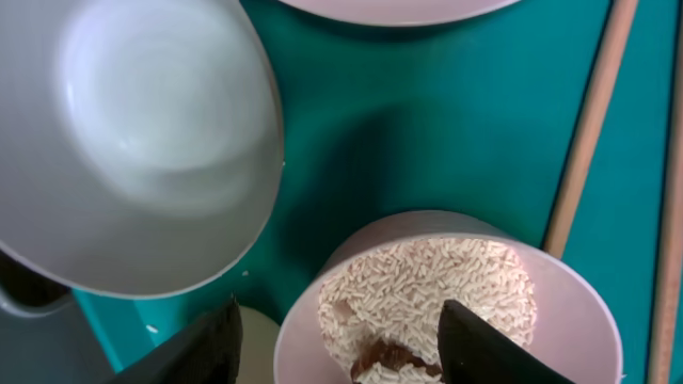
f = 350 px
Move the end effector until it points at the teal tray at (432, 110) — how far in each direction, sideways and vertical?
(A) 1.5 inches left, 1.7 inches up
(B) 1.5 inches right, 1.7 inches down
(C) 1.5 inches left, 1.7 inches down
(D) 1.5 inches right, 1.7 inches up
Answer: (D) 1.5 inches right, 1.7 inches up
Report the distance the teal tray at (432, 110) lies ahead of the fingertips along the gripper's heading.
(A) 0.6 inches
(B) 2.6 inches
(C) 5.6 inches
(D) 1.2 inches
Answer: (B) 2.6 inches
